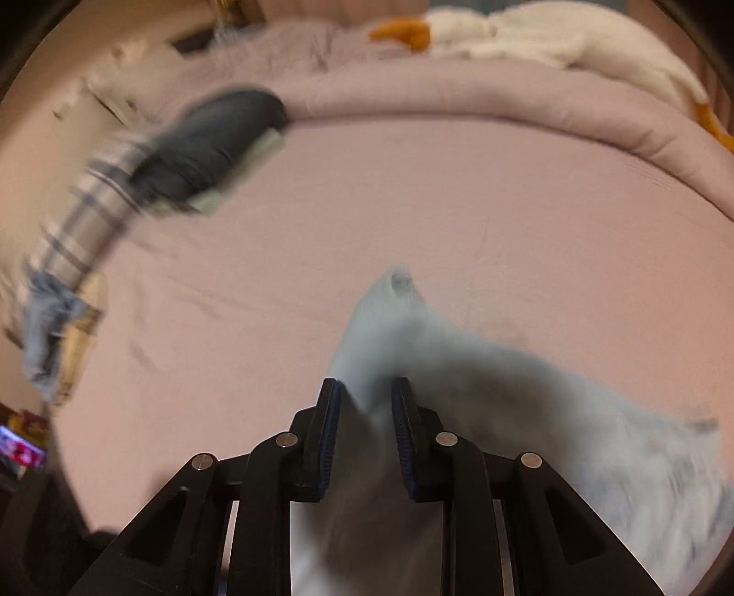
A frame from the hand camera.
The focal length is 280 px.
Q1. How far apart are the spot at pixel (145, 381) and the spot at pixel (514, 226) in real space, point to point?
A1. About 330 millimetres

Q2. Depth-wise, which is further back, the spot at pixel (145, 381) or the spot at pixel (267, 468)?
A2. The spot at pixel (145, 381)

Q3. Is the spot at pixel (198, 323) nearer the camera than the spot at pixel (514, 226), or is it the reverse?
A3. The spot at pixel (514, 226)

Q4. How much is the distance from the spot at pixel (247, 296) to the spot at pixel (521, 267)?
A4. About 199 millimetres

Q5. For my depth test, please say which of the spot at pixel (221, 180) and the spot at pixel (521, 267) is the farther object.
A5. The spot at pixel (221, 180)

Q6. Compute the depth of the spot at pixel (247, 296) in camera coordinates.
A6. About 209 millimetres

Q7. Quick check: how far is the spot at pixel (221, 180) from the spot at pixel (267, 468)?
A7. About 328 millimetres

